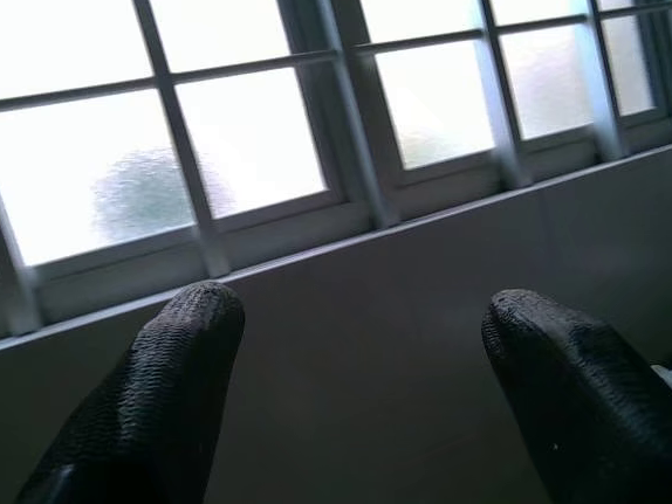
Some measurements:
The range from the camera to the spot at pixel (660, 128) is 28.6 in.
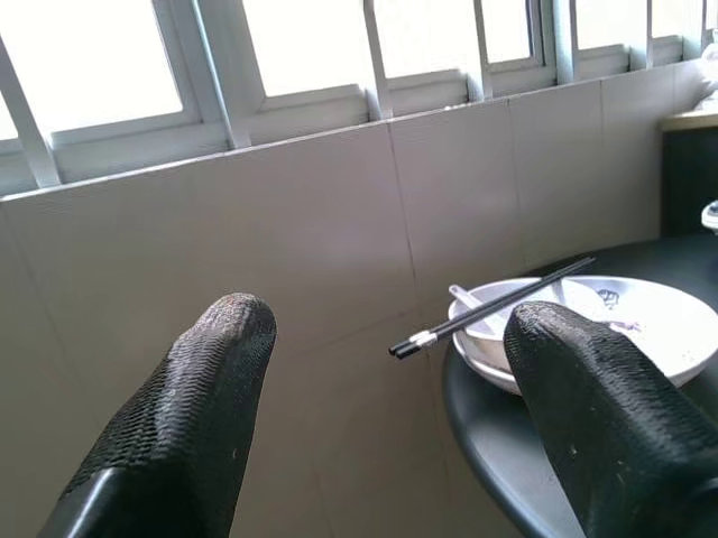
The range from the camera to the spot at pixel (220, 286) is 18.4 in.
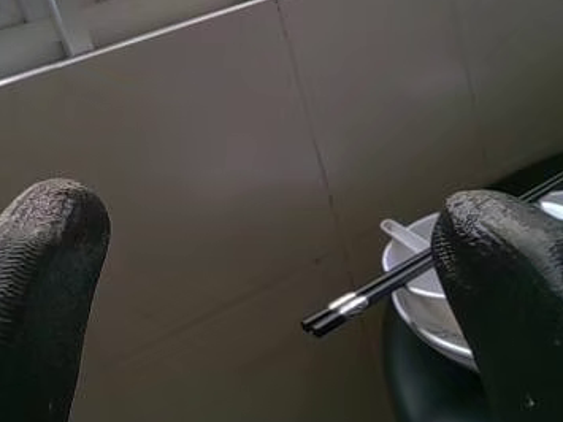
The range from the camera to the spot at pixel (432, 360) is 17.3 in.
